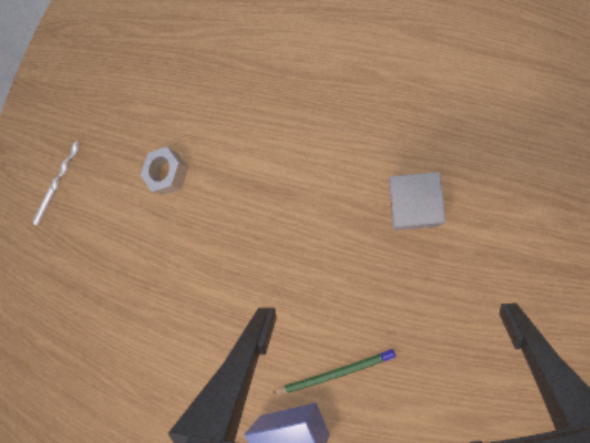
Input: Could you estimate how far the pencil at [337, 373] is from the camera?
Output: 0.312 metres
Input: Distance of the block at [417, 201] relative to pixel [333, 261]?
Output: 0.091 metres
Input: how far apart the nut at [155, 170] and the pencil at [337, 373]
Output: 0.252 metres
